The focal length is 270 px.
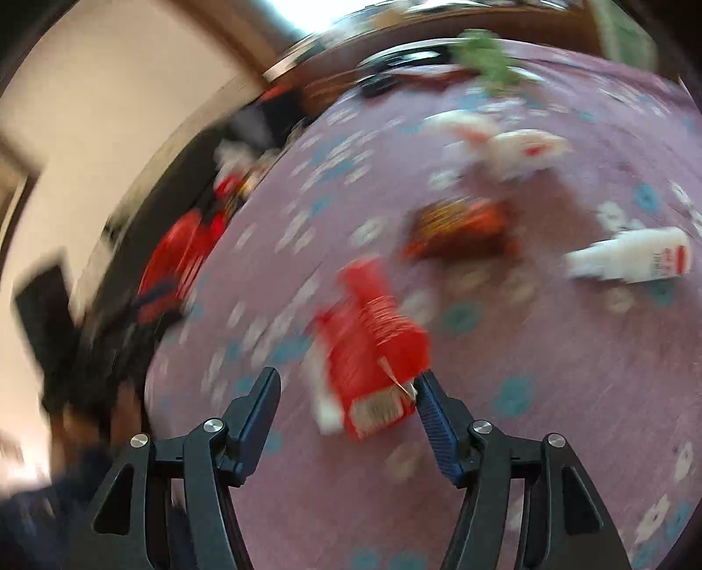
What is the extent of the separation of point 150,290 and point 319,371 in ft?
0.603

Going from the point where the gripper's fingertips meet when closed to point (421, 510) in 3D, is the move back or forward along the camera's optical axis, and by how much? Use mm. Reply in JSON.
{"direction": "back", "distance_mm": 23}

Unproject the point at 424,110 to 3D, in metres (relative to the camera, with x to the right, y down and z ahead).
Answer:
(0.099, -0.241, 0.264)

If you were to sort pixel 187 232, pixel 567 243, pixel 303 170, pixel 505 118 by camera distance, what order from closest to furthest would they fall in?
1. pixel 567 243
2. pixel 505 118
3. pixel 303 170
4. pixel 187 232

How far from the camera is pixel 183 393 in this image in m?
0.258

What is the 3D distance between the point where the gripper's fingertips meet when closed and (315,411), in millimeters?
56

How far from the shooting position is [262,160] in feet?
3.271

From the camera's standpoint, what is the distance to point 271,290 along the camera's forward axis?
9.73 inches

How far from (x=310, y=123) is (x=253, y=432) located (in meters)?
1.314

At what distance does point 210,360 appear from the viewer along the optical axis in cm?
25.6

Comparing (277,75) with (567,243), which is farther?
(277,75)

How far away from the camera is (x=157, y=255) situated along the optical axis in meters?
0.456

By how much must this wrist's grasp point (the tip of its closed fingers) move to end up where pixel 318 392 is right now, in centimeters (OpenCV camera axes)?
(-2.0, 2.4, 4.4)

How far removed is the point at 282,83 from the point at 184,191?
709mm

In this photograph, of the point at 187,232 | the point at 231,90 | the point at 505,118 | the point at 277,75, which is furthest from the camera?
the point at 231,90

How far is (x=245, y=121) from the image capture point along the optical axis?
0.941 meters

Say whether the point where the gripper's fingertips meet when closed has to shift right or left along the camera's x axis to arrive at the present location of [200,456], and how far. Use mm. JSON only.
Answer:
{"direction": "left", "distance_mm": 42}

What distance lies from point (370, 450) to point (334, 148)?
34.7 centimetres

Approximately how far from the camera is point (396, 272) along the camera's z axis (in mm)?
183

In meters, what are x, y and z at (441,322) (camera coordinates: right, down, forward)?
(0.056, 0.012, 0.151)

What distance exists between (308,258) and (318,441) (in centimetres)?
15.5

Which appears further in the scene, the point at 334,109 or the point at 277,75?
the point at 277,75

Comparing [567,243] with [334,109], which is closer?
[567,243]

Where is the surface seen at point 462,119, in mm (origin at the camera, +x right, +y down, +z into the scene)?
(89, -139, 156)

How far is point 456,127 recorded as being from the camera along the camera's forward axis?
160 millimetres

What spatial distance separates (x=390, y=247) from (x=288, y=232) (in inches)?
5.09

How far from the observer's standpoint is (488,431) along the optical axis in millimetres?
69
